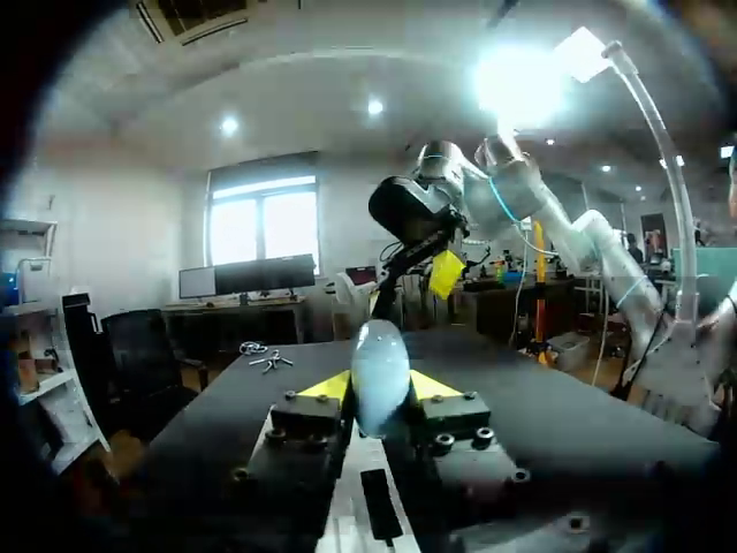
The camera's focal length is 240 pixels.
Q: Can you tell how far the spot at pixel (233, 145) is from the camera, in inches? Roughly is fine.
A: Roughly 81 in from the viewpoint.
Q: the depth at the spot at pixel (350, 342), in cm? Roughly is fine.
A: That's 70 cm.
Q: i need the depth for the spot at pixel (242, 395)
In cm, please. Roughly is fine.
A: Maybe 36 cm.
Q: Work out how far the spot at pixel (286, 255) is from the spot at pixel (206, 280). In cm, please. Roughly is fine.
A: Close to 101 cm.
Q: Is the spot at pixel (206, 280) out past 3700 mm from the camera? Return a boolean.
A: False
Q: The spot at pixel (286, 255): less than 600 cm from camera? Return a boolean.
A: True
